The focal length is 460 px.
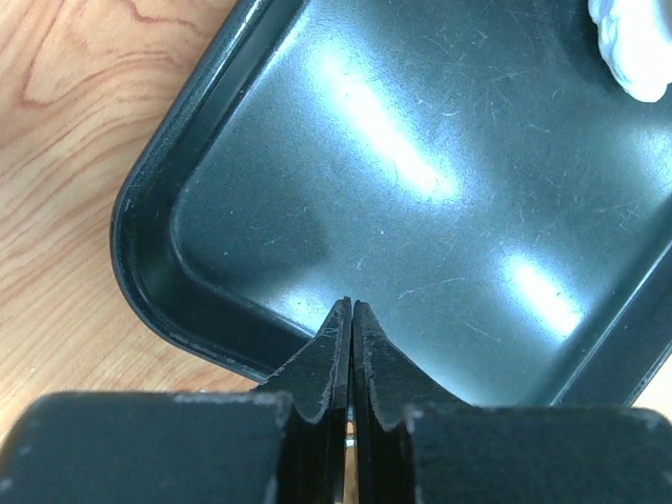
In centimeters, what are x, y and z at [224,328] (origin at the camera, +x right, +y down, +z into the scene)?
(-3.7, 2.6, 15.5)

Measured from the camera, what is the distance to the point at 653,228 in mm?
218

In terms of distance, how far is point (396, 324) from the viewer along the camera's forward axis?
19.0cm

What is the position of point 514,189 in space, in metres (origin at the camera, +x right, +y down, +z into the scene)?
(0.075, -0.026, 0.187)

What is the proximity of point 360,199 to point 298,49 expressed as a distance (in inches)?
2.16

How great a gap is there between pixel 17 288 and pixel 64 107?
0.059m

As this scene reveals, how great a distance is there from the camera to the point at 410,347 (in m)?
0.196

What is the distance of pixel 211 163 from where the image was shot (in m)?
0.151

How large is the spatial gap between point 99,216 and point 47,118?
31 mm

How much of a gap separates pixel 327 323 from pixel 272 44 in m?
0.090

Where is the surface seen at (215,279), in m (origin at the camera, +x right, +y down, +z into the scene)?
(-0.042, 0.010, 0.162)

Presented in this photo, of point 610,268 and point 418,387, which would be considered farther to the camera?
point 610,268

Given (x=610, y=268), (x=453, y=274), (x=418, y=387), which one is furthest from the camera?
(x=610, y=268)

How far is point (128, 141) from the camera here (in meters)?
0.144

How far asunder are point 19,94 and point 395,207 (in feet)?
0.407

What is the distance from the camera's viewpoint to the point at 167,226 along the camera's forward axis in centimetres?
15.1

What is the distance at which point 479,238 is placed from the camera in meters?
0.189

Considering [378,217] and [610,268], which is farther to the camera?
[610,268]

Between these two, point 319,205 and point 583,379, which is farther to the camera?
point 583,379

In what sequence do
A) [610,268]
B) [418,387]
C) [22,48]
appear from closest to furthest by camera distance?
[418,387] → [22,48] → [610,268]

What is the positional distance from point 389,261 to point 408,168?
37mm

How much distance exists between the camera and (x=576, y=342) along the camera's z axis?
0.739ft

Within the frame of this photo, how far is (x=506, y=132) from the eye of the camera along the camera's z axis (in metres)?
0.179
